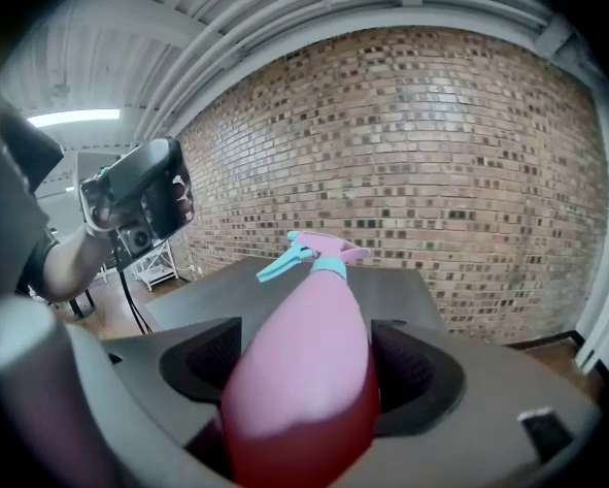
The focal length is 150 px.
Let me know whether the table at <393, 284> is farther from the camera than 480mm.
Yes
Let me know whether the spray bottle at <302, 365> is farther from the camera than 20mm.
Yes
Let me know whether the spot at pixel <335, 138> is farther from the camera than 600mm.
Yes
